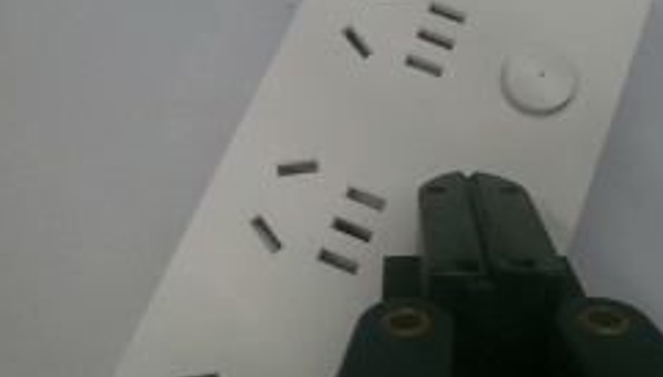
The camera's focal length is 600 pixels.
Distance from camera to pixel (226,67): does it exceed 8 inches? No
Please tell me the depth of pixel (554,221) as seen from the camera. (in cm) 10.8 centimetres
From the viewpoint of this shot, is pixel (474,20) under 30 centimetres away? Yes
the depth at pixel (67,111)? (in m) 0.154 metres
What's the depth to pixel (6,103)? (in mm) 156 millimetres
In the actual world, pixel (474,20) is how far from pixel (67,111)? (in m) 0.101 metres
